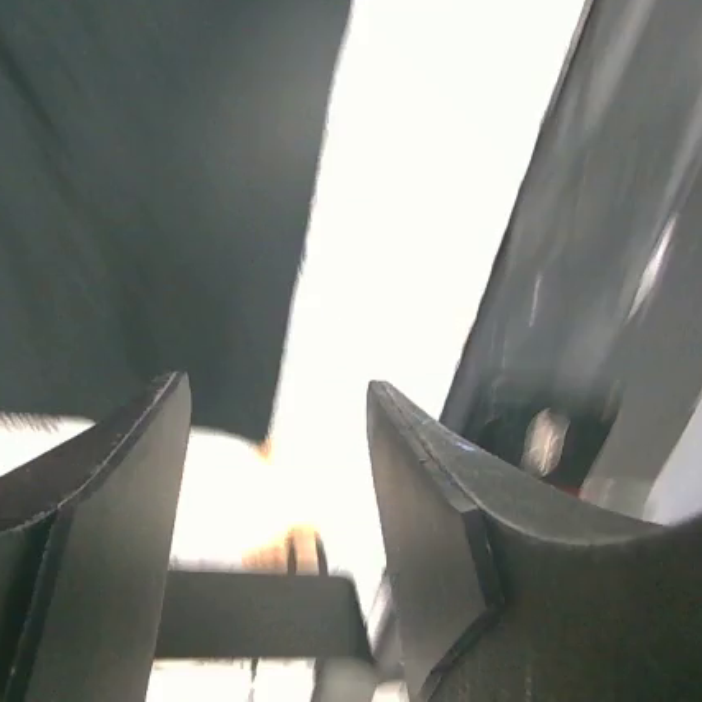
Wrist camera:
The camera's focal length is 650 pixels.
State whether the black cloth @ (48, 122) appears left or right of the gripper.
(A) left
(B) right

(A) left

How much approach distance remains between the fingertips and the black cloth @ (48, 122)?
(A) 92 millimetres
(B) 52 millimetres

(A) 92 millimetres

